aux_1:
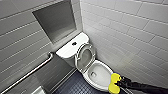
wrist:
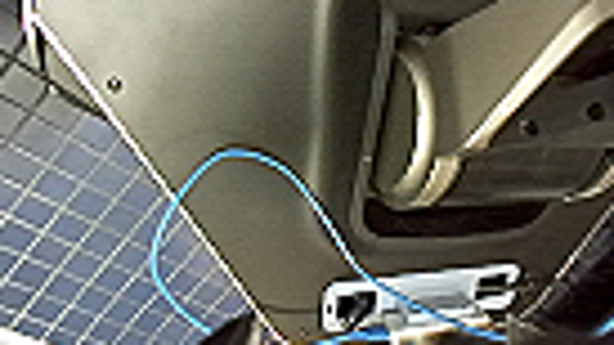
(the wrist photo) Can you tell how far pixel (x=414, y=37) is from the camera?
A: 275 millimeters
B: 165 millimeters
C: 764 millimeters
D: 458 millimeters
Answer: A: 275 millimeters
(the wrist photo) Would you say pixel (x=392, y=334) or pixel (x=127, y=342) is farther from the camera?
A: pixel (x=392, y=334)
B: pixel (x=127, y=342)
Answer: B: pixel (x=127, y=342)
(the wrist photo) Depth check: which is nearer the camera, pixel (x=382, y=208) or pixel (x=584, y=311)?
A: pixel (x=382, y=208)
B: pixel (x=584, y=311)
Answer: A: pixel (x=382, y=208)
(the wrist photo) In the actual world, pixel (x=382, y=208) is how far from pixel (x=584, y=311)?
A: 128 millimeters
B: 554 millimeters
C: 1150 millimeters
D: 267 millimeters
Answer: C: 1150 millimeters
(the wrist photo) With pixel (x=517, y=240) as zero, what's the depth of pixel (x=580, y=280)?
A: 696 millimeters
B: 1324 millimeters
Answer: A: 696 millimeters
